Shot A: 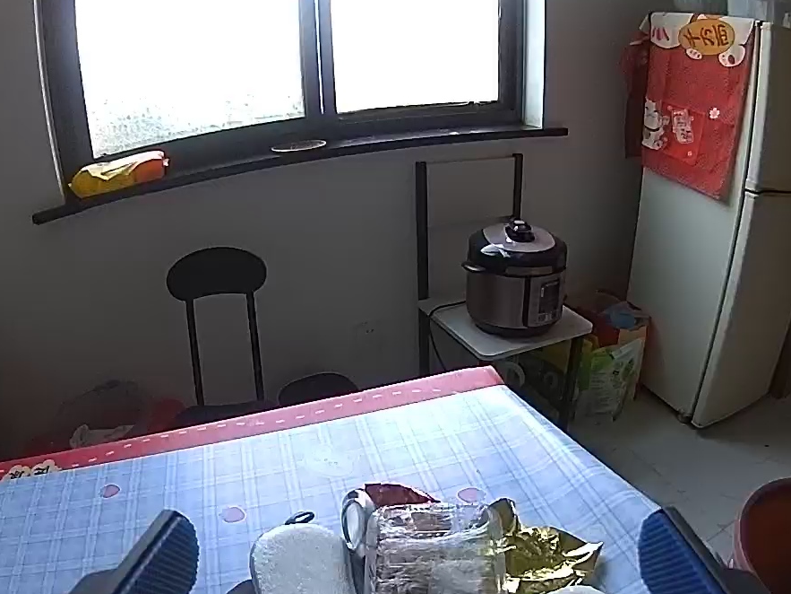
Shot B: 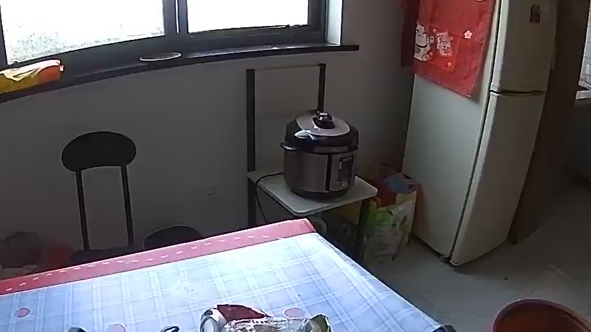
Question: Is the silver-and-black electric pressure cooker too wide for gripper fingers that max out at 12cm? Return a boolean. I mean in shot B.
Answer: true

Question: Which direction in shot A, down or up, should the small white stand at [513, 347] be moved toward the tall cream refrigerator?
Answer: up

